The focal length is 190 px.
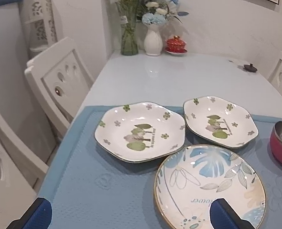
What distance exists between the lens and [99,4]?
68.5 cm

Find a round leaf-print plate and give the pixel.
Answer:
[209, 192]

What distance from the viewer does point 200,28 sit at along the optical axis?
875mm

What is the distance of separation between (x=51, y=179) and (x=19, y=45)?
925 millimetres

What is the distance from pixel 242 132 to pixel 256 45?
0.776 meters

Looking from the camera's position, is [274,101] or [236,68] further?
[236,68]

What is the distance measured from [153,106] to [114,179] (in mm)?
200

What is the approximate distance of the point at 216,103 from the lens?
46.5 cm

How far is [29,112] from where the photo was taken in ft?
3.333

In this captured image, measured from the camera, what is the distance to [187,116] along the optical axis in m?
0.412

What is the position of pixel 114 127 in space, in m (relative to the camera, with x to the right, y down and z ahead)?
(-0.056, 0.027, 0.404)

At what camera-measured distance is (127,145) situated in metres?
0.364

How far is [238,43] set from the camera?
0.892 metres

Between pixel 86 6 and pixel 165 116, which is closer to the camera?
pixel 165 116

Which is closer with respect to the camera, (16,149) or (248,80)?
(16,149)

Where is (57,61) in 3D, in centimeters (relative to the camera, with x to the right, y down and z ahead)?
(-26.4, -17.9, 55.1)

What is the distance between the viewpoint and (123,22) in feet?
2.612

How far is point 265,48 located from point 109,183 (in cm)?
109.8
